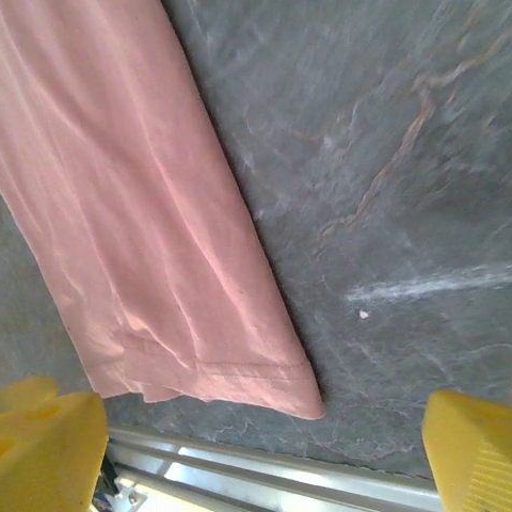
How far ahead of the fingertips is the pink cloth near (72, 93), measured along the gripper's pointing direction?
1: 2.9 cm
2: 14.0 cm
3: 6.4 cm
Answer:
2
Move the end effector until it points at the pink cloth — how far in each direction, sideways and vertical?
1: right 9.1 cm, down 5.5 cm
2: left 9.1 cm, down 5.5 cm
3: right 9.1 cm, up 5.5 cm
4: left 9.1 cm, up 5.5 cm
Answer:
4
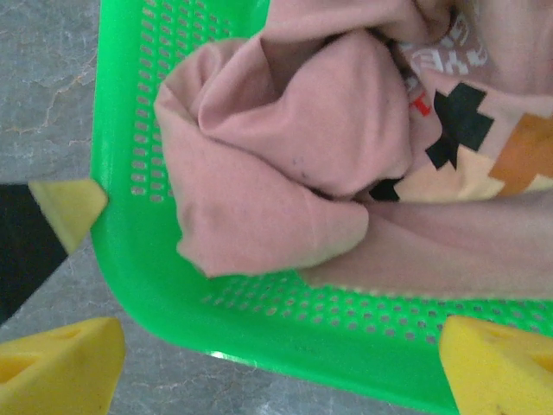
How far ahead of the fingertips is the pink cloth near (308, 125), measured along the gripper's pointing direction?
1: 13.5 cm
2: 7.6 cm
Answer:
2
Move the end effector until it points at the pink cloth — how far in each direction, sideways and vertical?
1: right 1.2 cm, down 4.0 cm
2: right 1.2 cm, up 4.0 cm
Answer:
2
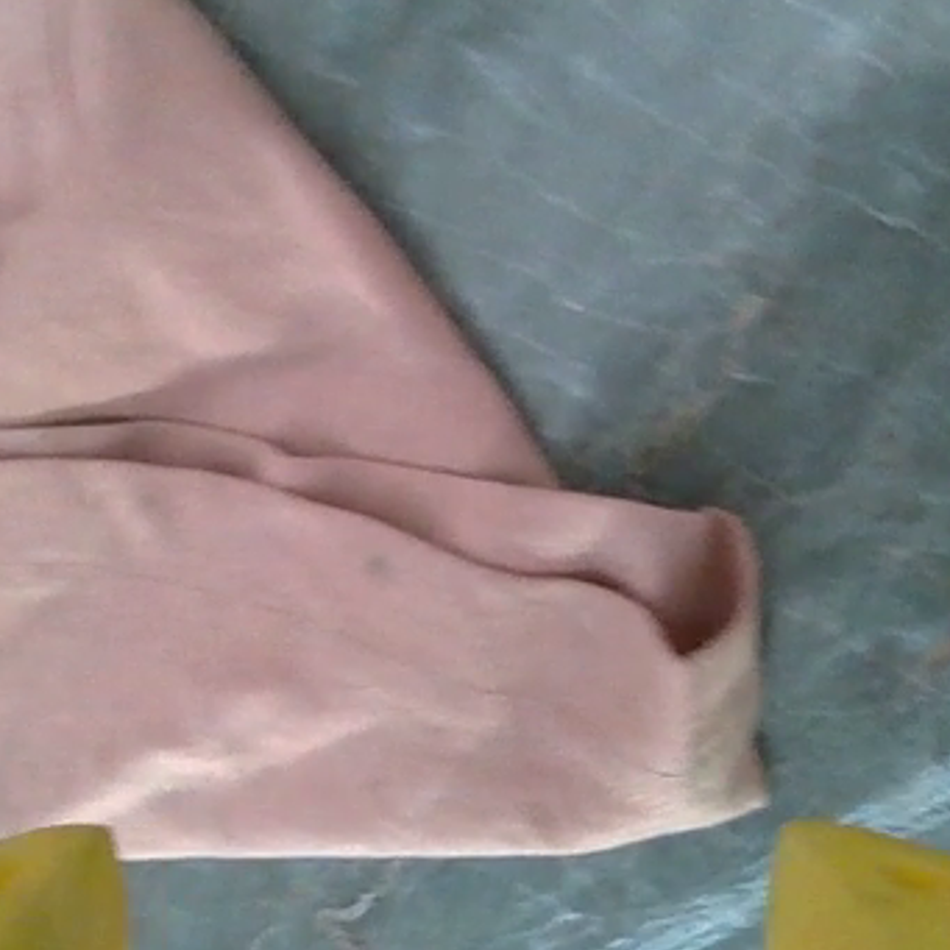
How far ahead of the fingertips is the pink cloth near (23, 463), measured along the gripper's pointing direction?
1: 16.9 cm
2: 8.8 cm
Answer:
2
